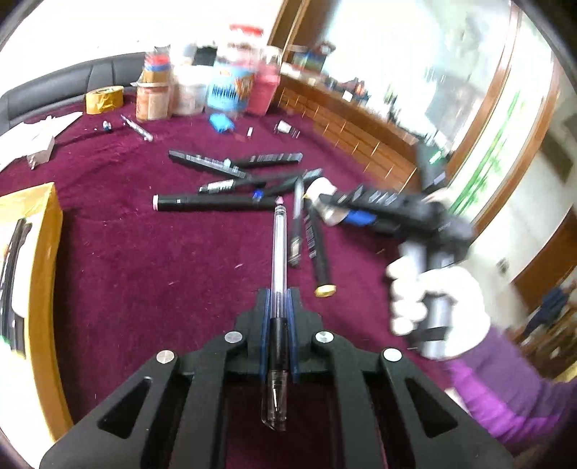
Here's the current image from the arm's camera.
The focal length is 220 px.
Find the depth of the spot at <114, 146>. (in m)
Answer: 0.266 metres
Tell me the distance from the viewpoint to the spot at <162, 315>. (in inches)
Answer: 5.7 inches
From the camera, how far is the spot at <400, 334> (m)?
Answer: 0.180 metres
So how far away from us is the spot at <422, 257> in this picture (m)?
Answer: 0.186 metres
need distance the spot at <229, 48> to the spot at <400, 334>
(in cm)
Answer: 56.8 centimetres
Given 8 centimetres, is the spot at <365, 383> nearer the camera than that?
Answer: yep
